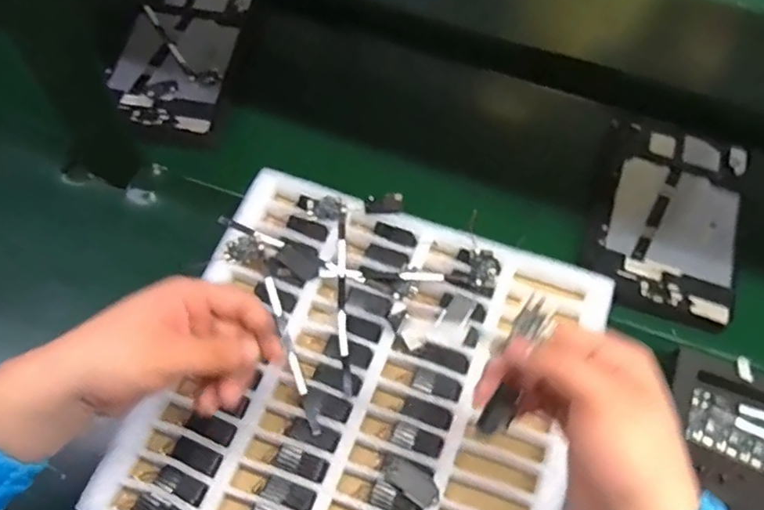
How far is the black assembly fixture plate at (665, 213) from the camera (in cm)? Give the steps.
Edges: (689, 134), (652, 314)
True size: about 20.0 cm
Size in the image = sqrt((689 - 652)^2 + (314 - 134)^2) = 184 px
Focal length: about 590 px
Distance from the camera = focal length * true size / size in the image = 590 * 20.0 / 184 = 64.1 cm
